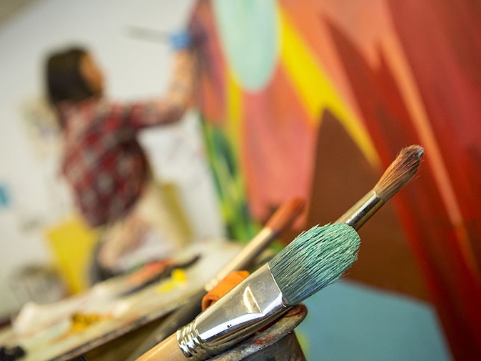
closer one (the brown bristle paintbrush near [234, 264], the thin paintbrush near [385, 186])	The thin paintbrush.
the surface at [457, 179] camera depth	59.8 cm.
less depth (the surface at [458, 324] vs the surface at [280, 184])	The surface at [458, 324].
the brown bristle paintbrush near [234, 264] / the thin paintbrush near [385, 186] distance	16.0 cm.
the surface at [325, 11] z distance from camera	67.2 cm.
